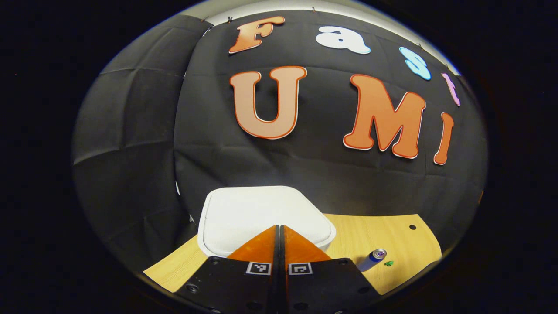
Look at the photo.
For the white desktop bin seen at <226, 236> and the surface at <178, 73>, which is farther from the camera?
The surface at <178, 73> is the farther one.
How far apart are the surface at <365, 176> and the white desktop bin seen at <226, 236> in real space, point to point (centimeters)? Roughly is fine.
Somewhere around 58 cm.
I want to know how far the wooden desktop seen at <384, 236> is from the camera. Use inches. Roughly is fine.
It's 17 in away.
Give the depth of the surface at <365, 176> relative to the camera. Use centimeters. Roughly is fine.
The surface at <365, 176> sits about 52 cm away.
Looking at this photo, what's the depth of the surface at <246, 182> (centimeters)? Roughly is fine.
The surface at <246, 182> sits about 71 cm away.
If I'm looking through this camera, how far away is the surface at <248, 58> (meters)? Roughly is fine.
0.48 m from the camera.
